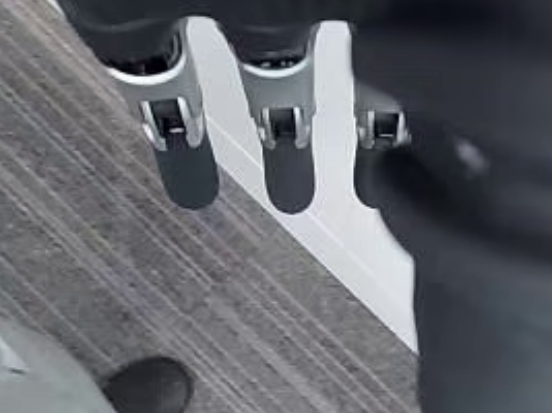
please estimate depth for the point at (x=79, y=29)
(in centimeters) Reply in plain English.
It's 12.1 centimetres away.

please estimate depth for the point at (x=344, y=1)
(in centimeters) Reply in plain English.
It's 7.7 centimetres away.

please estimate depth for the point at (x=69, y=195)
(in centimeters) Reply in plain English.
It's 64.4 centimetres away.

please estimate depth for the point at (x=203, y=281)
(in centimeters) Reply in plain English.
It's 62.6 centimetres away.

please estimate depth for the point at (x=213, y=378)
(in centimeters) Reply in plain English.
It's 60.5 centimetres away.

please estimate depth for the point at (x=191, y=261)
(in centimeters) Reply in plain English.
It's 63.1 centimetres away.

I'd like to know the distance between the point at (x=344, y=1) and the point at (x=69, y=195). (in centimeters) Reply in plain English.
Roughly 60.1 centimetres.

